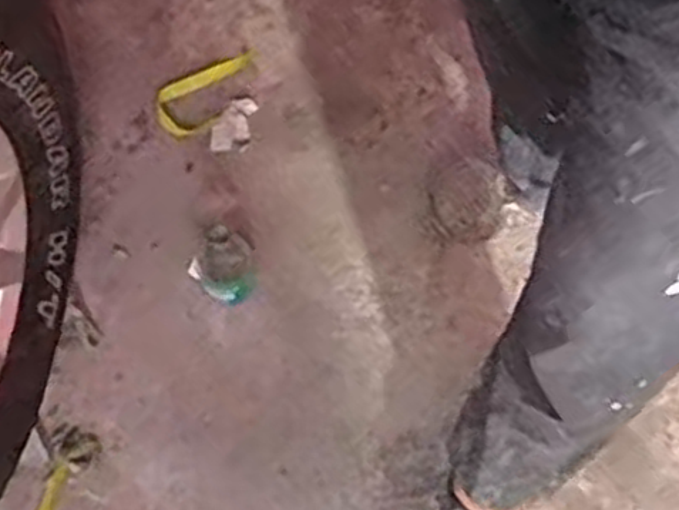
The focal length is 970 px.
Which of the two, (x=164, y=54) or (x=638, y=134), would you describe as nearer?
(x=638, y=134)

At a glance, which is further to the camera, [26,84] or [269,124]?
[269,124]

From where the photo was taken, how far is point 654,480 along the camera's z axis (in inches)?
47.52

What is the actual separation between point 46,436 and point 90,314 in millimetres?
165

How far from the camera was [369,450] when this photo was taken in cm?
119.9

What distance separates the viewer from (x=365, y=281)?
1.291 m

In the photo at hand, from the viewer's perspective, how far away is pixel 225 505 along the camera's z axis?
118.2 centimetres

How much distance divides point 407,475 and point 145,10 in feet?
2.539

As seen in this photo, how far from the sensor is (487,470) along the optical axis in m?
1.014

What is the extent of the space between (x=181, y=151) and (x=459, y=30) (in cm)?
44.1

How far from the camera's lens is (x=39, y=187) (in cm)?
104.2

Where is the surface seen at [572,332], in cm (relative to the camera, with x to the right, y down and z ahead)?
(17.4, 5.8, 72.6)

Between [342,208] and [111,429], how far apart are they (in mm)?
424

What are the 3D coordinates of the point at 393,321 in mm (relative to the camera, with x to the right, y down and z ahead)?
(70, 86, 1267)

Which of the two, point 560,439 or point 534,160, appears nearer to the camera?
point 560,439

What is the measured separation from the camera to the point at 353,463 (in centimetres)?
119.5

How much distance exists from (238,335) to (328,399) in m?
0.146

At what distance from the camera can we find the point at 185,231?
4.303 feet

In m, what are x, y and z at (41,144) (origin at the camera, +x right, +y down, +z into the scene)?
(-0.310, -0.115, 1.012)

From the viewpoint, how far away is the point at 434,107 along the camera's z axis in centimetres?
139.5

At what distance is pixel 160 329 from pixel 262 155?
284 mm

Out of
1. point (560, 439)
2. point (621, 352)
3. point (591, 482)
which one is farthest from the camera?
point (591, 482)

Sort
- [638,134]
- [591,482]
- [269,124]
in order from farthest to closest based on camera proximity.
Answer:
1. [269,124]
2. [591,482]
3. [638,134]
